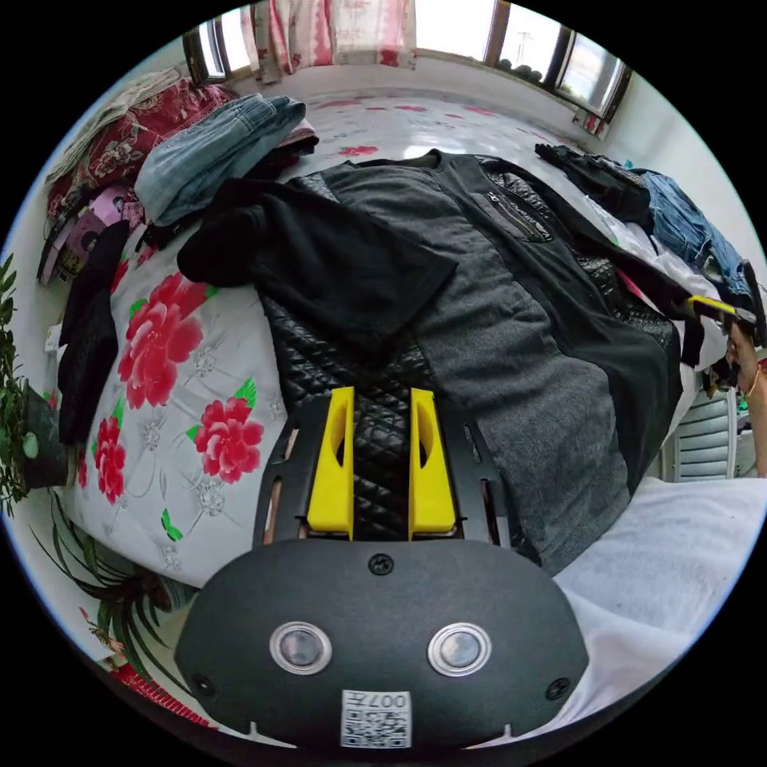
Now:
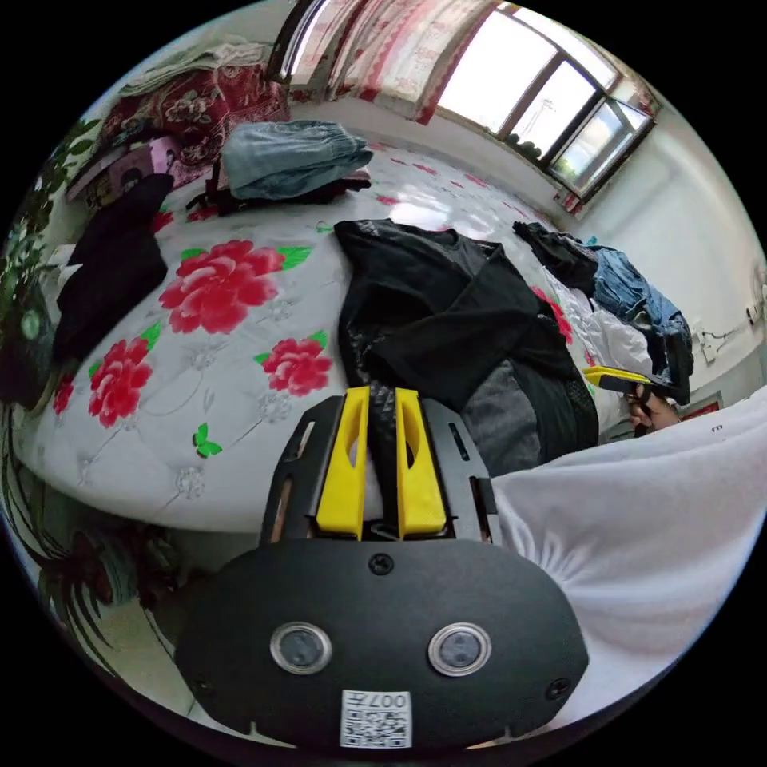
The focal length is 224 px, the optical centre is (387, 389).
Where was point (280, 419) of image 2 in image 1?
[217, 511]
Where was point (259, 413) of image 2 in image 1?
[199, 503]
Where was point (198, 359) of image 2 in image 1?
[149, 437]
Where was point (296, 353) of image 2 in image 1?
[223, 421]
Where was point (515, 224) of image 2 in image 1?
[538, 148]
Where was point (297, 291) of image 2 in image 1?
[220, 326]
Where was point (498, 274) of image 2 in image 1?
[528, 211]
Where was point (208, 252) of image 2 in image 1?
[148, 302]
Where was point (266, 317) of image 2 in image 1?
[192, 375]
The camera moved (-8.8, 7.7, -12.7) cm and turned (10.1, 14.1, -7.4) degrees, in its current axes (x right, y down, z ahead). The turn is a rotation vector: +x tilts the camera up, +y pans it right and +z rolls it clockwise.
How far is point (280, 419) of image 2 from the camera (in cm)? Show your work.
Same point in image 1: (217, 511)
Lens distortion: too large to triangulate
Depth ≈ 21.6 cm
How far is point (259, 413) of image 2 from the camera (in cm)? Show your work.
Same point in image 1: (199, 503)
Lens distortion: too large to triangulate
Depth ≈ 21.1 cm
